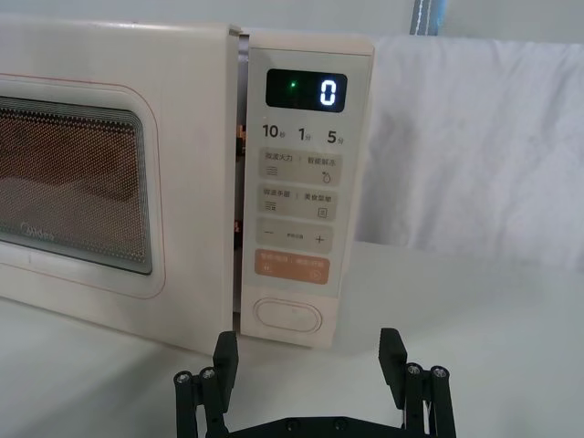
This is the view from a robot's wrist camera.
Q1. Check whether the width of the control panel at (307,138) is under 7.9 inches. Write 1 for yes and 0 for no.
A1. 1

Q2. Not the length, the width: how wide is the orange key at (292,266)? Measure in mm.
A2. About 21 millimeters, judging by the image.

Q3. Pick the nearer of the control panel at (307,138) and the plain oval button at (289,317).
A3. the control panel

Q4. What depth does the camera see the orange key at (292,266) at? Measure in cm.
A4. The camera is 27.7 centimeters from the orange key at (292,266).

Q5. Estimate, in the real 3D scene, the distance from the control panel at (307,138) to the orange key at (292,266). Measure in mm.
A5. Straight line: 98 millimeters.

